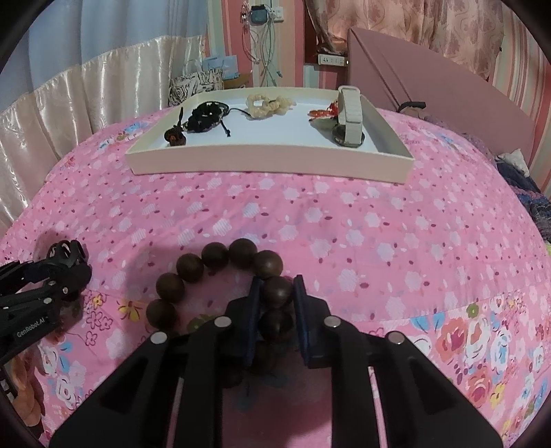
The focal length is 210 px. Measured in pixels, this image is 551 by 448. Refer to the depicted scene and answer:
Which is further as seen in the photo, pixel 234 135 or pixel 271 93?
pixel 271 93

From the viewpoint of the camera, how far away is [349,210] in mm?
176

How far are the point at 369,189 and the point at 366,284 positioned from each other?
0.343ft

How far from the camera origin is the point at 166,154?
7.89 inches

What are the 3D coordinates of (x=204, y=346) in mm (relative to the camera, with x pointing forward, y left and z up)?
(60, 24, -40)

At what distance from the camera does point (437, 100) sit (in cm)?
80.9

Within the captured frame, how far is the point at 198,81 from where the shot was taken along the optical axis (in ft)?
2.231

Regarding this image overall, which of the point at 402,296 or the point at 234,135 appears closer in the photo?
the point at 402,296

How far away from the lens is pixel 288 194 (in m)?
0.191

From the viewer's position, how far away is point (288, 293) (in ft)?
0.362

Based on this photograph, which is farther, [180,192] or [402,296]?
[180,192]

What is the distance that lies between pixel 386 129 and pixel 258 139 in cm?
17.3

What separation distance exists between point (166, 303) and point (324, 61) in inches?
49.06

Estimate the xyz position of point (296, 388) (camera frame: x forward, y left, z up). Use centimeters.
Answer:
(9.1, -1.1, -8.9)

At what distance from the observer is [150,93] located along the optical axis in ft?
1.794

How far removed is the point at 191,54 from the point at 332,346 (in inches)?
54.70

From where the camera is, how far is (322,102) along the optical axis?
0.350 metres

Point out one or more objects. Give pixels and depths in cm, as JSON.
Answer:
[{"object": "pale-strapped watch", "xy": [350, 115], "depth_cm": 21.4}]
